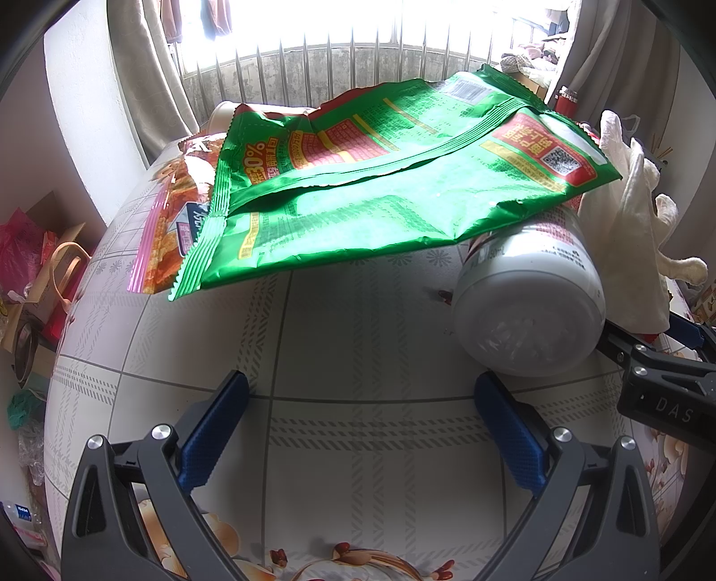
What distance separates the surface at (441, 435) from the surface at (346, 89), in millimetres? Straight line: 1927 millimetres.
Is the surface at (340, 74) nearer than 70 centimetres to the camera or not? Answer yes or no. No.
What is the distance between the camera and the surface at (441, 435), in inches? Roughly 4.0 inches.
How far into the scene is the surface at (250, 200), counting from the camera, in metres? The depth is 0.119 metres.
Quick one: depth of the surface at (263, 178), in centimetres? Somewhere near 13.6 centimetres.
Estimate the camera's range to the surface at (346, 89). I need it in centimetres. Close to 140.2 centimetres.
